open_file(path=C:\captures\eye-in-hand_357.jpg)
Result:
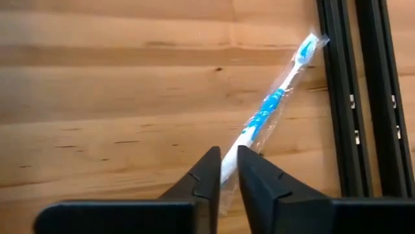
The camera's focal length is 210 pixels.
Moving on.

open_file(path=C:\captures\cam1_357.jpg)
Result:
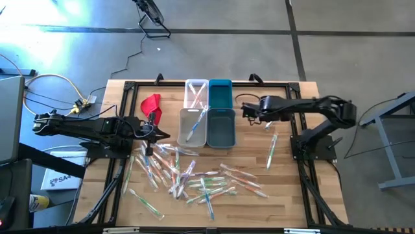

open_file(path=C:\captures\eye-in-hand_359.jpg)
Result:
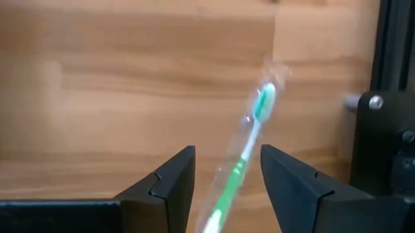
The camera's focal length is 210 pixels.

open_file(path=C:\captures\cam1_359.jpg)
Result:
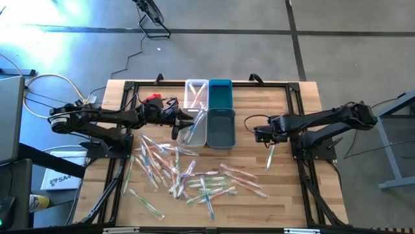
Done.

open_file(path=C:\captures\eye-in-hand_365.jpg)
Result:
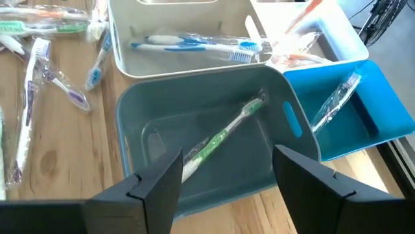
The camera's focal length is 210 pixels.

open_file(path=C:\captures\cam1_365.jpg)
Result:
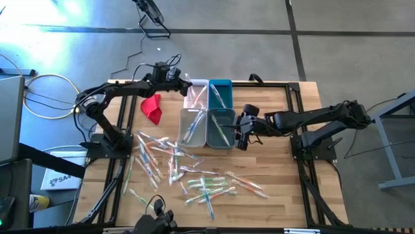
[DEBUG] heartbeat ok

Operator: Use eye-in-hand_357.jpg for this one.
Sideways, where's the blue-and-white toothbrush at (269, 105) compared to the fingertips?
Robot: right 48 mm
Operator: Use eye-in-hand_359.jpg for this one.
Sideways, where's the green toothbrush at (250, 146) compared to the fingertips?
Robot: right 22 mm
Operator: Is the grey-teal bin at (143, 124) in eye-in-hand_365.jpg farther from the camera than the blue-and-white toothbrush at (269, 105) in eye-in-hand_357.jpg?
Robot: yes
